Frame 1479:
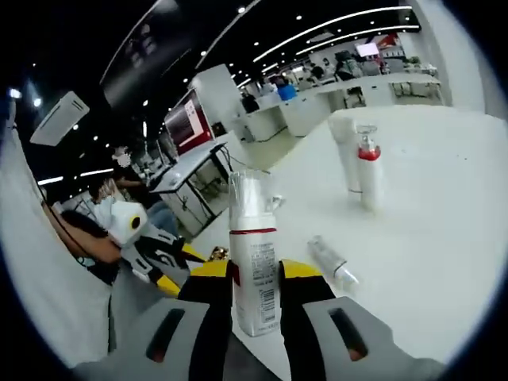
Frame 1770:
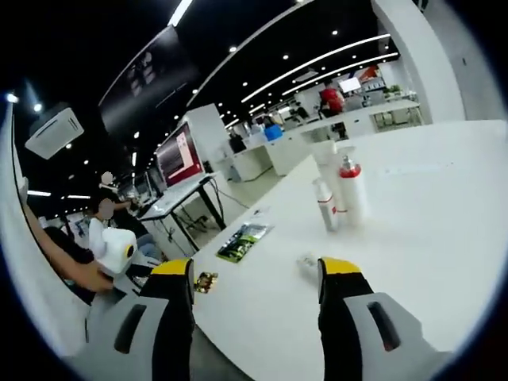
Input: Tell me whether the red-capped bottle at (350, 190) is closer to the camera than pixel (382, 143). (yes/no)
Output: yes
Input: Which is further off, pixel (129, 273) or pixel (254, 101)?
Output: pixel (254, 101)
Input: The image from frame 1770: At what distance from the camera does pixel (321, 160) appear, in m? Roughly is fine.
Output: 0.3
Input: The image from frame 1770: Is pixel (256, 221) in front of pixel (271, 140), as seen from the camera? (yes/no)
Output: yes
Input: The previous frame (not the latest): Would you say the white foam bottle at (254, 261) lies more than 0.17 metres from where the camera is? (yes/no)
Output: no
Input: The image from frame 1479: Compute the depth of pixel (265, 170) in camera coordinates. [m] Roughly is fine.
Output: 2.6
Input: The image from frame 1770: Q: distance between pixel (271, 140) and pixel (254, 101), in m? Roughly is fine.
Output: 3.0
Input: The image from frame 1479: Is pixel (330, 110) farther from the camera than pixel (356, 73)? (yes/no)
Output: no
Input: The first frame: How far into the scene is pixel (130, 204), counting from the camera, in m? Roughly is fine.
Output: 0.2
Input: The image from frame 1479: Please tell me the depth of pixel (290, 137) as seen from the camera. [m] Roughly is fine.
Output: 3.3
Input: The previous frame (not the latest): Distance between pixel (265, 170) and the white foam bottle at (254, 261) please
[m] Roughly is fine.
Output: 2.5
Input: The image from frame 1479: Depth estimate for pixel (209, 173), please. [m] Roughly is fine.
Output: 2.3
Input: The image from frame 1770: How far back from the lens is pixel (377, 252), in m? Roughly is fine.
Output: 0.2
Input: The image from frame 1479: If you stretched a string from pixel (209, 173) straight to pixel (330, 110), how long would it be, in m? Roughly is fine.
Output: 2.3
